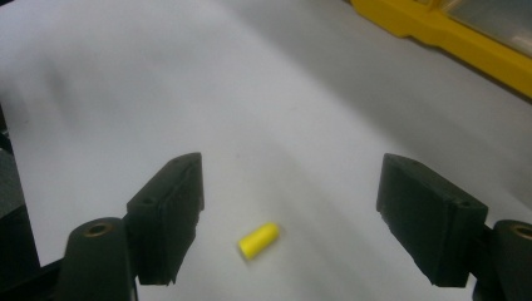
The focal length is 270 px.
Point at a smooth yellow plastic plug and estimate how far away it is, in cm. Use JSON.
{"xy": [262, 236], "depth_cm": 15.5}
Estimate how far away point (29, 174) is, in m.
0.206
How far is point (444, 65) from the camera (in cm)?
20.9
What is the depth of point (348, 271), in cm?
15.1
